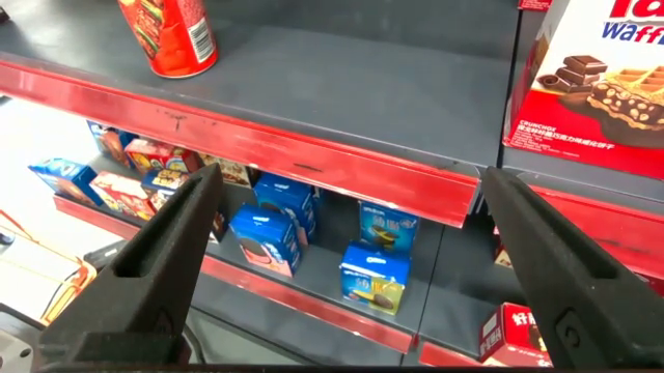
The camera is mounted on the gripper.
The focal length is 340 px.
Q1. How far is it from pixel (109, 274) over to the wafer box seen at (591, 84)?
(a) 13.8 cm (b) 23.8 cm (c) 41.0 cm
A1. (b) 23.8 cm

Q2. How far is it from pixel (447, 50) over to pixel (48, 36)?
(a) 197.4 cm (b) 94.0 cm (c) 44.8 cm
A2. (c) 44.8 cm

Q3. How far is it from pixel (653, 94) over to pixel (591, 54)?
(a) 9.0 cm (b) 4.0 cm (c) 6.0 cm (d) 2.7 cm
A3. (b) 4.0 cm

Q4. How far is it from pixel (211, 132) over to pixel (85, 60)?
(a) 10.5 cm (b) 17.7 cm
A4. (b) 17.7 cm

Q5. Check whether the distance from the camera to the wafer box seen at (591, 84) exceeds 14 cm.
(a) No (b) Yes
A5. (b) Yes

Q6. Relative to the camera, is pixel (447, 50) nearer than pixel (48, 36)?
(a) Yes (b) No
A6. (a) Yes

